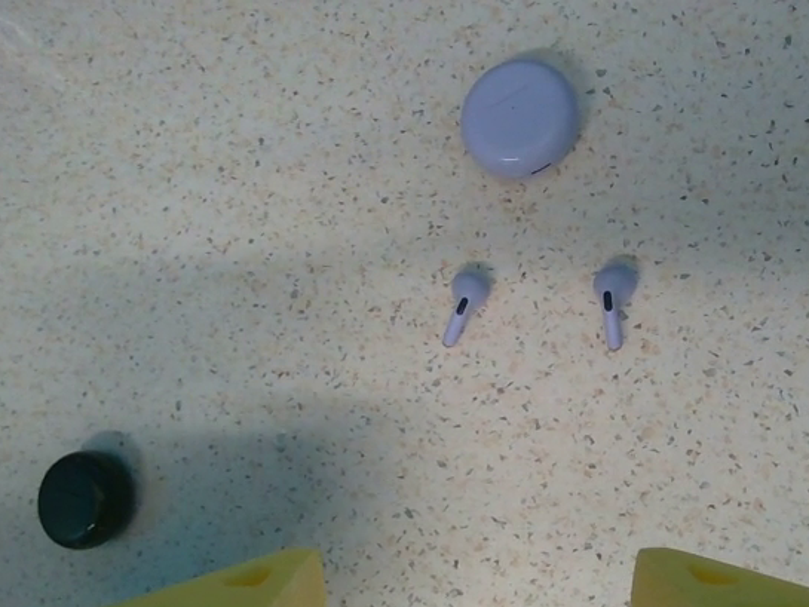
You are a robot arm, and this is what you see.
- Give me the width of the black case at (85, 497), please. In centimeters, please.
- The real-world width of the black case at (85, 497) is close to 5 centimeters.
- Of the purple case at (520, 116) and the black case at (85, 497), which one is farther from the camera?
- When the black case at (85, 497) and the purple case at (520, 116) are compared by camera distance, the farther is the black case.
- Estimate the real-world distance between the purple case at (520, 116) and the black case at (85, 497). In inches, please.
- Measured in 3D, the distance from the purple case at (520, 116) to the black case at (85, 497) is 11 inches.
